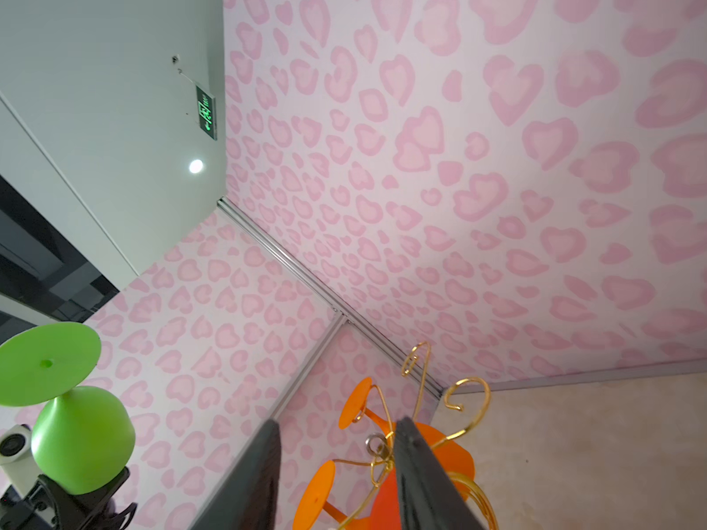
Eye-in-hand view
From the lens, the spot at <672, 442> is about 16.4 in away.
From the lens, the spot at <651, 24> is about 11.7 in away.
From the lens, the spot at <311, 139> is about 24.9 in away.
From the lens, the spot at <468, 84> is about 16.2 in away.
From the lens, the spot at <241, 475> is about 2.7 in away.
From the lens, the spot at <30, 487> is about 12.5 in away.
Relative to the camera, the spot at <680, 22> sits at a depth of 11.4 in.
Measured point to point, the spot at <680, 22> and the spot at <468, 84> are 7.4 in apart.
